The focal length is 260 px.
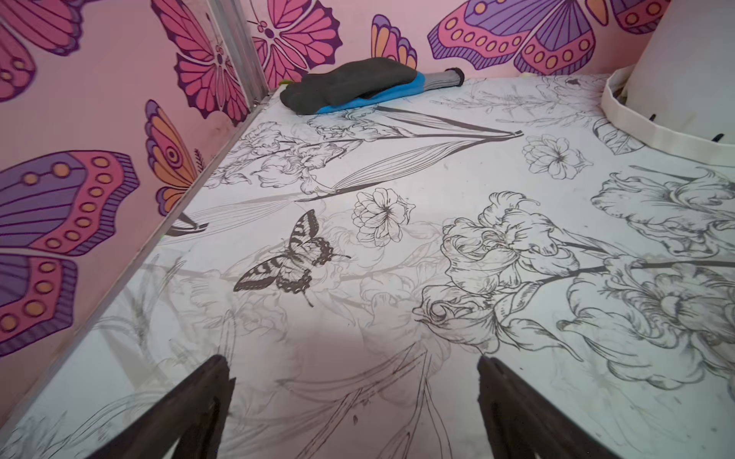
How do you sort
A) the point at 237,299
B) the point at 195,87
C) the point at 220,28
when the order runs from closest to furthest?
the point at 237,299, the point at 195,87, the point at 220,28

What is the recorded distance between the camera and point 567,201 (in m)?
0.22

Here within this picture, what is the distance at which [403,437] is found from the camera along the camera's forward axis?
135mm

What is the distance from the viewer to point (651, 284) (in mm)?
167

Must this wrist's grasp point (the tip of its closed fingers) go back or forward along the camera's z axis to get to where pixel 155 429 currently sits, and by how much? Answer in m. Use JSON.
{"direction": "back", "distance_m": 0.033}

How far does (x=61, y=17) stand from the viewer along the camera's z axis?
231mm

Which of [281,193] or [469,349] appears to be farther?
[281,193]

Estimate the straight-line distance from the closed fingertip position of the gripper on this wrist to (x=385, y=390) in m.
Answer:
0.07

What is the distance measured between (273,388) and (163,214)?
29.4 centimetres

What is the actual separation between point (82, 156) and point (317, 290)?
0.879 feet

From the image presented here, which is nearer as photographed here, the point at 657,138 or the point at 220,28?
the point at 657,138

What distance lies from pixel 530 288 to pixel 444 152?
6.13 inches

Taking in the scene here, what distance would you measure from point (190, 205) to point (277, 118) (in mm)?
171

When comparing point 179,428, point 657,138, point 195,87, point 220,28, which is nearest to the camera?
point 179,428

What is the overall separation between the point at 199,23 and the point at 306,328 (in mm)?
440

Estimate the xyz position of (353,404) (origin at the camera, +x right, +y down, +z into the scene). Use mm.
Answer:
(-1, 96, 147)

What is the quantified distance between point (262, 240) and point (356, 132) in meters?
0.18

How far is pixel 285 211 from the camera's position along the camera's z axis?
0.25 m

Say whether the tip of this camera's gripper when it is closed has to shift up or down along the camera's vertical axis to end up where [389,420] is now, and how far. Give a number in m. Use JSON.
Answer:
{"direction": "down", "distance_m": 0.049}

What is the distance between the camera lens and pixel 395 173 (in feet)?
0.88

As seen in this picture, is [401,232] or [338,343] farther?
[401,232]

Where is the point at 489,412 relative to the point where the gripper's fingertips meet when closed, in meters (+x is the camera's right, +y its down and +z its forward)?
(0.052, 0.018, 0.004)

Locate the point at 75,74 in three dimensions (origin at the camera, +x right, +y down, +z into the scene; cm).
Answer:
(-26.5, -13.3, 24.3)

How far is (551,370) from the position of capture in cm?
14.5

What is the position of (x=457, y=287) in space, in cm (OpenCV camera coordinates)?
(7.2, 4.2, 18.2)

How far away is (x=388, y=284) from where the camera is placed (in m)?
0.19

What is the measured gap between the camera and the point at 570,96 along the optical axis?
1.034 feet
